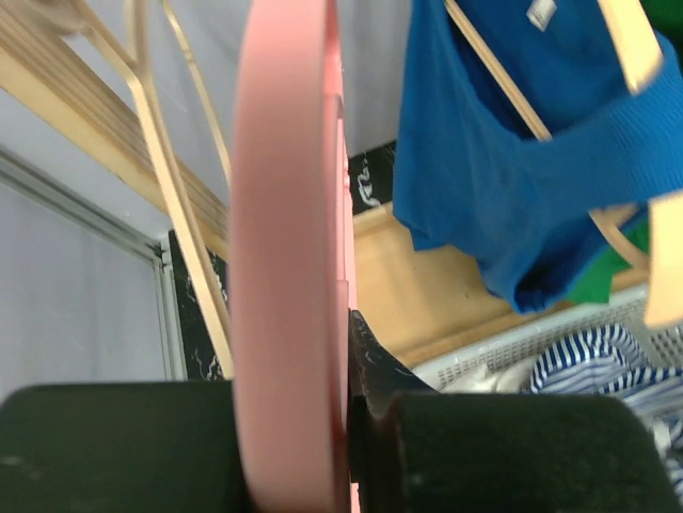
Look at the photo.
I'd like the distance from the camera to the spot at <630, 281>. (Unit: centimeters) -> 48.2 cm.
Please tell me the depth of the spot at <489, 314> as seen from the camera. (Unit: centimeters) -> 58.5 cm.
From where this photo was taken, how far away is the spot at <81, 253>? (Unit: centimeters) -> 62.7 cm.
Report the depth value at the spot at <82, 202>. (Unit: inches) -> 25.1 in.
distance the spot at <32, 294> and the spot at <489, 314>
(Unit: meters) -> 0.602 m.
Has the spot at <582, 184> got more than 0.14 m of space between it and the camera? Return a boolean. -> True
